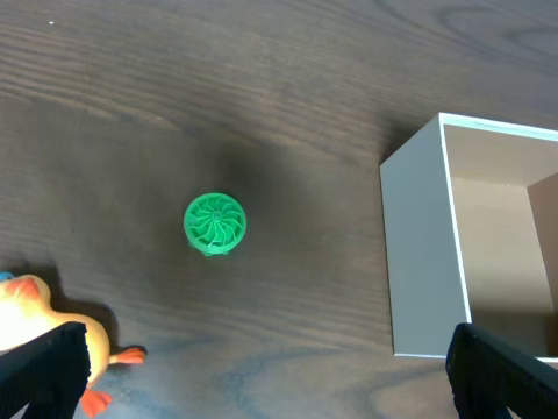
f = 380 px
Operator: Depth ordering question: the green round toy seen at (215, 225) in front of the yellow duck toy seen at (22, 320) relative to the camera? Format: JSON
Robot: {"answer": false}
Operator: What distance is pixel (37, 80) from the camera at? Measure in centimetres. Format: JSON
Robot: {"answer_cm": 34.1}
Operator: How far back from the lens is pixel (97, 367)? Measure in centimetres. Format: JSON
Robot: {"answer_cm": 25.0}
